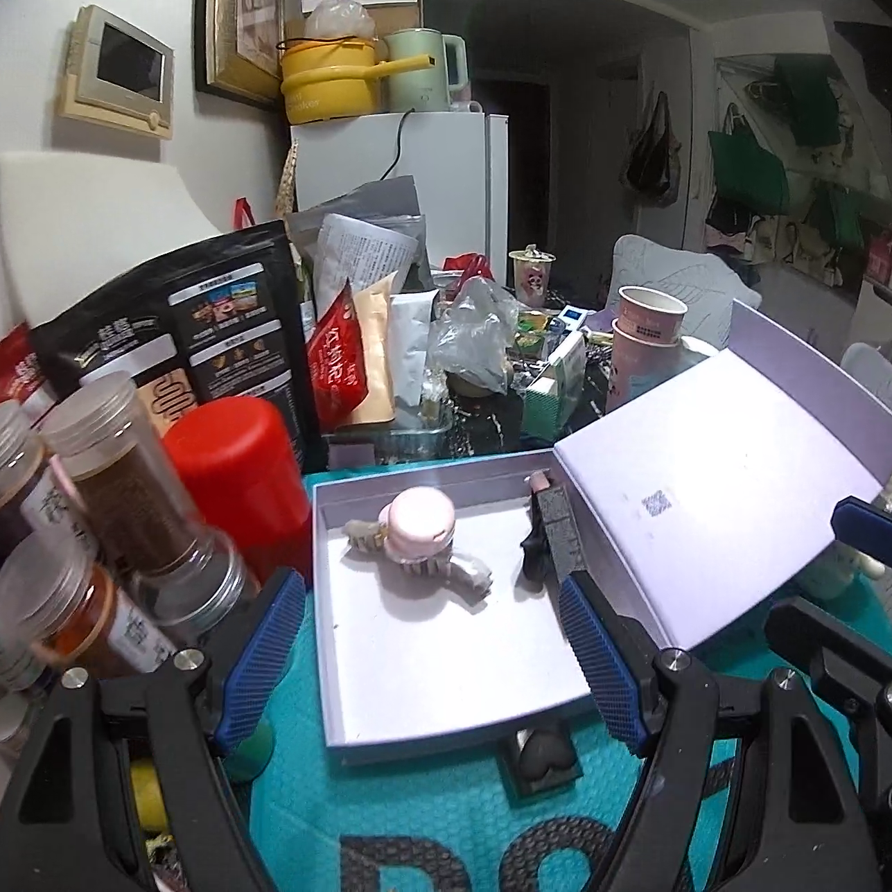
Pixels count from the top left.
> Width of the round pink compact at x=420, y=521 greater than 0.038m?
yes
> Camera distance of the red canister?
roughly 0.253m
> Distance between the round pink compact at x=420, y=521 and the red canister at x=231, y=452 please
roughly 0.140m
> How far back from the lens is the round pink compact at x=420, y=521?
roughly 0.303m
